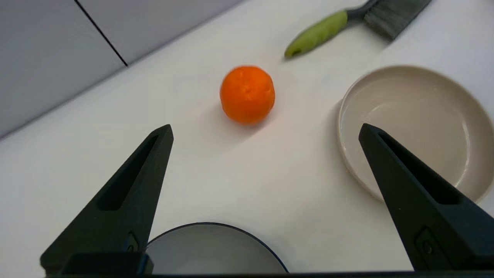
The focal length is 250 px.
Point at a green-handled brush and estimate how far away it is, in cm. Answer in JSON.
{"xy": [388, 14], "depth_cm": 40.4}
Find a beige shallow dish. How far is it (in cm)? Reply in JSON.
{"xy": [403, 99], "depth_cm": 37.6}
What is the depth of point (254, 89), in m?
0.304
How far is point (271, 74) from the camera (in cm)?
39.6
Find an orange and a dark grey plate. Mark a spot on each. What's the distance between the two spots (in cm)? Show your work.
Orange: pixel (247, 88), depth ≈ 30.4 cm
Dark grey plate: pixel (201, 248), depth ≈ 30.3 cm
Offset in the image plane ≈ 20.4 cm
Depth offset = 30.4 − 30.3 = 0.1 cm
Total distance = √(offset in the image plane² + depth offset²) = √(20.4² + 0.1²) = 20.4 cm
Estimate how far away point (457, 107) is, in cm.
36.6
